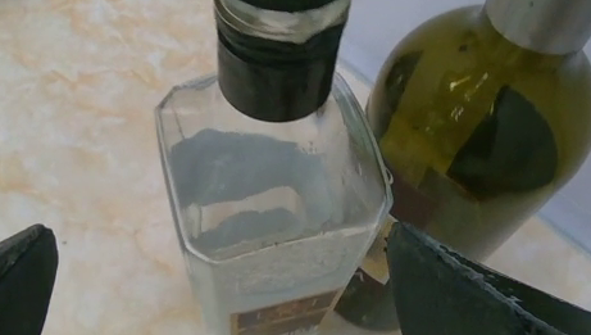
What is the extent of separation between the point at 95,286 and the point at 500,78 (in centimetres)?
26.8

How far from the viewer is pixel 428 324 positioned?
0.12 metres

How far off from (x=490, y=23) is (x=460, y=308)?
0.307ft

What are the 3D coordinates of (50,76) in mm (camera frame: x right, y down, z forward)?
(-191, -71, 412)

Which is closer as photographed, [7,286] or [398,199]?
[7,286]

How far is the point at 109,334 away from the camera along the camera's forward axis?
321 millimetres

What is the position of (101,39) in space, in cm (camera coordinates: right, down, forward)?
(-15.8, -10.4, 43.5)

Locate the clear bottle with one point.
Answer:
(276, 209)

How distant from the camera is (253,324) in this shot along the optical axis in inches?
8.75

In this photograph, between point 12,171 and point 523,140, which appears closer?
point 523,140

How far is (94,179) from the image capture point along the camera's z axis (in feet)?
1.22

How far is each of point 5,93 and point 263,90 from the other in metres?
0.35

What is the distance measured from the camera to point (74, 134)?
389mm

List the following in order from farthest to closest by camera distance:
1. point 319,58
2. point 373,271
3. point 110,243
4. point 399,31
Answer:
point 399,31
point 110,243
point 373,271
point 319,58

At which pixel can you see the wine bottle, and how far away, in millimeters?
(487, 132), 174 millimeters

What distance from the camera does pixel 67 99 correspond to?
40.3cm

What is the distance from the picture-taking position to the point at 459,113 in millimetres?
176

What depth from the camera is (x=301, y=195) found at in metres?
0.15

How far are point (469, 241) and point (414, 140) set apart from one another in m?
0.05
